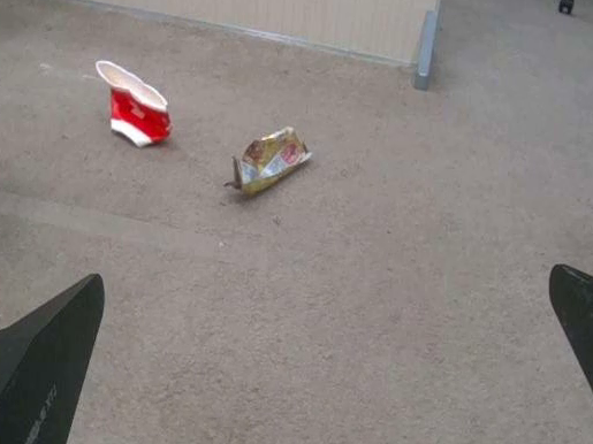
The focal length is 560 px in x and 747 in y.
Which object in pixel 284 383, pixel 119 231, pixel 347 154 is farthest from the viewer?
pixel 347 154

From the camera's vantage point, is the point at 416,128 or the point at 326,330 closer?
the point at 326,330

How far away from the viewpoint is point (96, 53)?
1315mm

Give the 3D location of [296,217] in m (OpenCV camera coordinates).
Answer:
(-0.001, -0.003, 0.904)

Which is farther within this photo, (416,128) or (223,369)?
(416,128)

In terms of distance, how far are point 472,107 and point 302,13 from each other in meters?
0.490

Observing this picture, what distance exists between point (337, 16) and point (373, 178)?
23.88 inches

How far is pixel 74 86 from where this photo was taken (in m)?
1.160

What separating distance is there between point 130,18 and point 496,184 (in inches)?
39.55

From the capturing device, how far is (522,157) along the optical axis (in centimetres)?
119.2

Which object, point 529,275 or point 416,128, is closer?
point 529,275

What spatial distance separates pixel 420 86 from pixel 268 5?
0.444 m

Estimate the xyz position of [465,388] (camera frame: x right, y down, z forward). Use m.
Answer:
(0.202, 0.150, 0.667)

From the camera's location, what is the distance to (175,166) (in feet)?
3.197

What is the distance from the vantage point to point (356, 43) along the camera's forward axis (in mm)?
1546

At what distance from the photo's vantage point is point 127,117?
1.024 m

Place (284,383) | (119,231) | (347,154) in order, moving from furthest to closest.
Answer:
(347,154) > (119,231) > (284,383)

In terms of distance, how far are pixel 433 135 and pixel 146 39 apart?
0.726m

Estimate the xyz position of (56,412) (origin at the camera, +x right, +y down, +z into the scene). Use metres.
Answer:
(-0.047, 0.028, 0.106)

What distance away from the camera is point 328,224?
2.947 feet

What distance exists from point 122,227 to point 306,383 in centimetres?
35.2

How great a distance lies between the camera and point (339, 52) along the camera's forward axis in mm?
1545

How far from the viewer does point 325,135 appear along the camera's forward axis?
1.146 m
